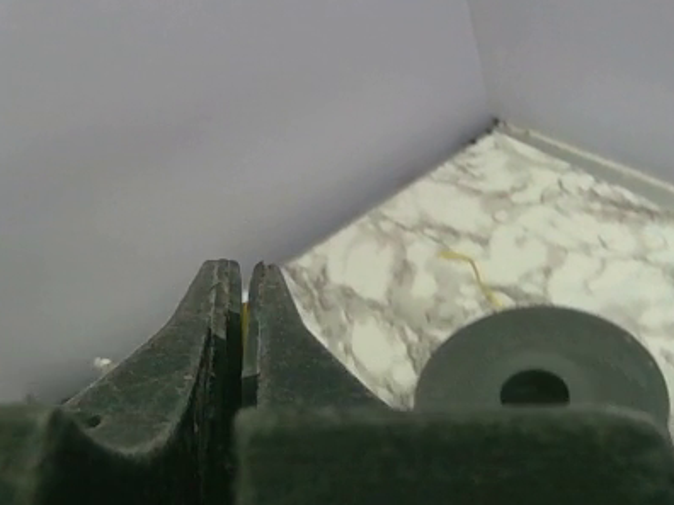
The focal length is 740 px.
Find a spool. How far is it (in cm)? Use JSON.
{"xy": [533, 357], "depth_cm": 63.2}
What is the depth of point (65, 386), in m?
0.920
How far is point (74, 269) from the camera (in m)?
0.867
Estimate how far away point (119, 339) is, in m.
0.928
